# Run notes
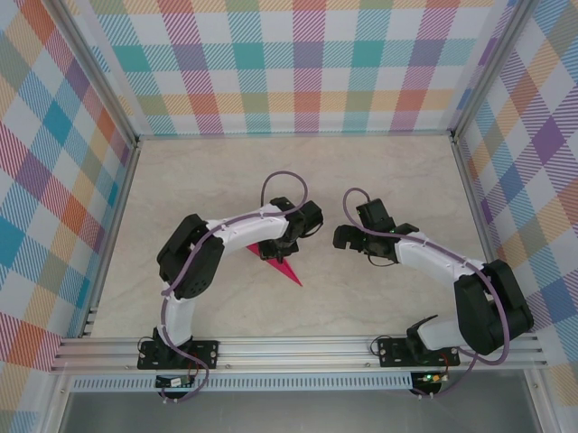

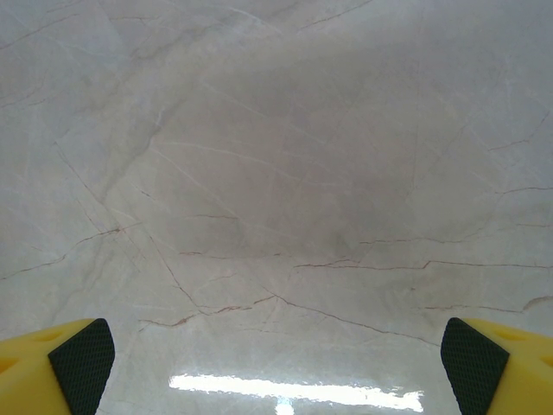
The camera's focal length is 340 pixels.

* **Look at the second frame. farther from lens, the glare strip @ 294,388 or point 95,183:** point 95,183
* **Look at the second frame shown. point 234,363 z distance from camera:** 148 mm
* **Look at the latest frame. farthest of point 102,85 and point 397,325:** point 102,85
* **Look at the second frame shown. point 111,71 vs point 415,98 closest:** point 415,98
